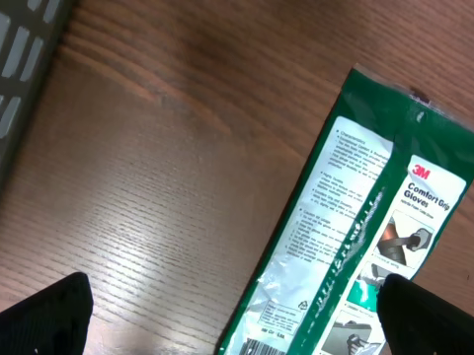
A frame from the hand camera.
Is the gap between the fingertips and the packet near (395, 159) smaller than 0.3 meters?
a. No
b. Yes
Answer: b
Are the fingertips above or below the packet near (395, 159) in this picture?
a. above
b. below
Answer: b
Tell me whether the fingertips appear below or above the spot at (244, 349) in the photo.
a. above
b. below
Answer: a
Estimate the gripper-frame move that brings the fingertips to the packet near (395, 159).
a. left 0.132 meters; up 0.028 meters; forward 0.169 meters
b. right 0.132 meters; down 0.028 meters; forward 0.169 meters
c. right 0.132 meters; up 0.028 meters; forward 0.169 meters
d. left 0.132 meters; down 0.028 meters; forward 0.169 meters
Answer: b
